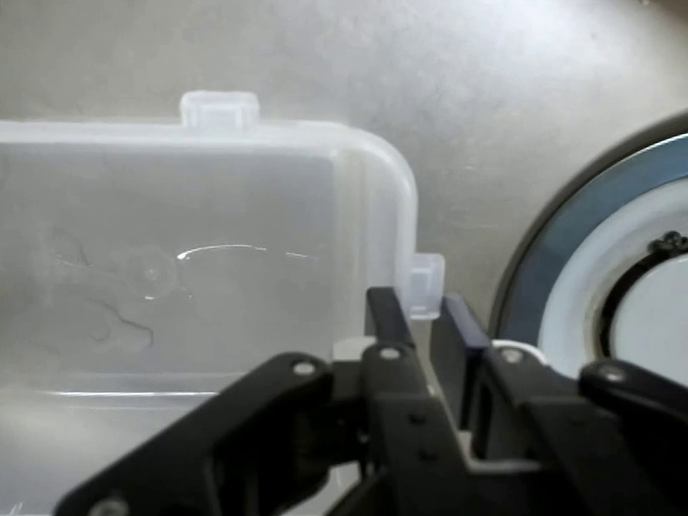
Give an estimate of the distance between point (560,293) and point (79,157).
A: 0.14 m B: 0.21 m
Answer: B
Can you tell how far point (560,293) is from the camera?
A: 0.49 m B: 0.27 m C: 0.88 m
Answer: B
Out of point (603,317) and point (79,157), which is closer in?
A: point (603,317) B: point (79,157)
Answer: B
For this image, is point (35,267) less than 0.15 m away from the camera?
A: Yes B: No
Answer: B
